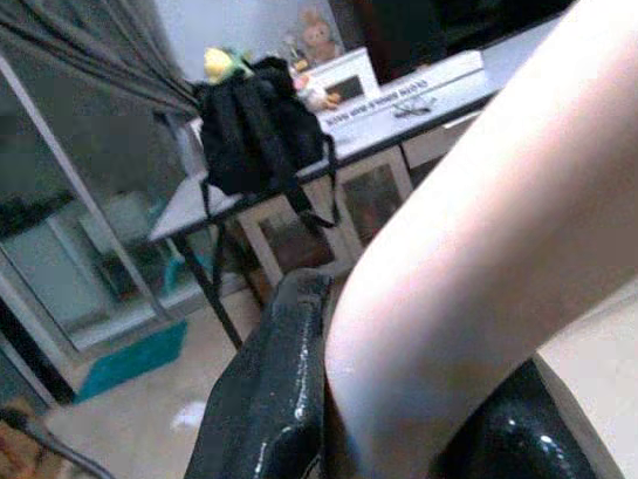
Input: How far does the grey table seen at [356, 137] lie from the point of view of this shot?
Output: ~1.22 metres
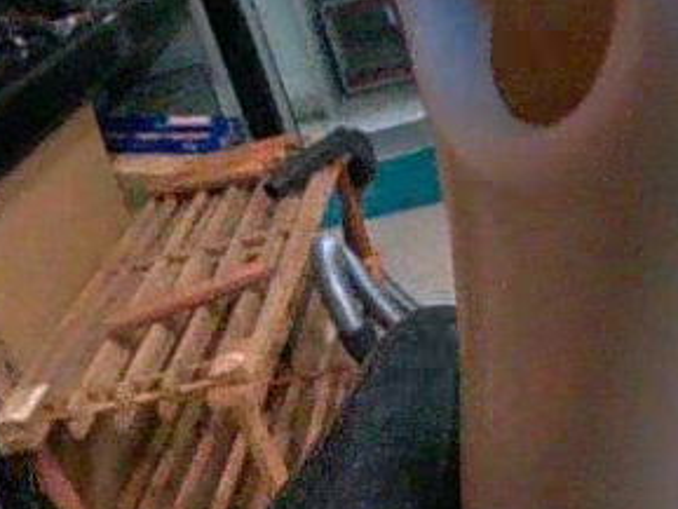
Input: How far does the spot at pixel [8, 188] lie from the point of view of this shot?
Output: ~1.13 metres
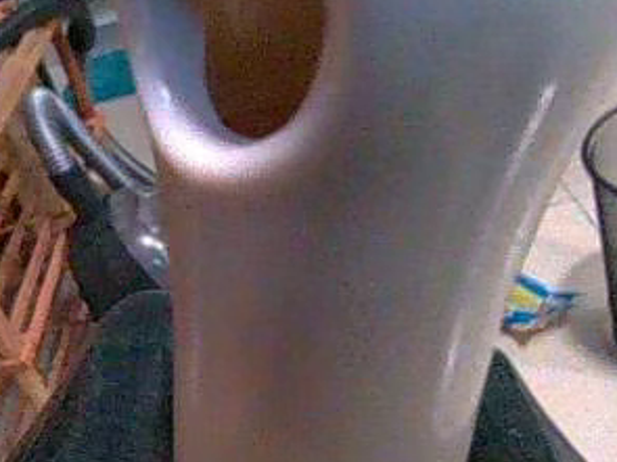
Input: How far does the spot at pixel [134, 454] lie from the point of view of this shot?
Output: ~0.06 metres
